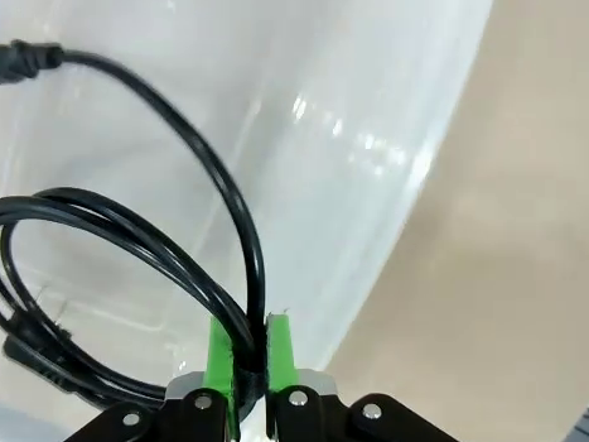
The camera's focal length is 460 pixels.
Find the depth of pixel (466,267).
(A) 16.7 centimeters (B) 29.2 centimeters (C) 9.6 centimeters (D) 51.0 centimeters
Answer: B
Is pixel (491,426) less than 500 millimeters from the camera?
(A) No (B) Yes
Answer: B
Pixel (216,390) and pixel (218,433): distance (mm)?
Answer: 16 millimeters.
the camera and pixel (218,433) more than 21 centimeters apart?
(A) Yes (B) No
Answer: B
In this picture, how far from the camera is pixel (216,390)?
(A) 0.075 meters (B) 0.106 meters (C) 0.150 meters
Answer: B
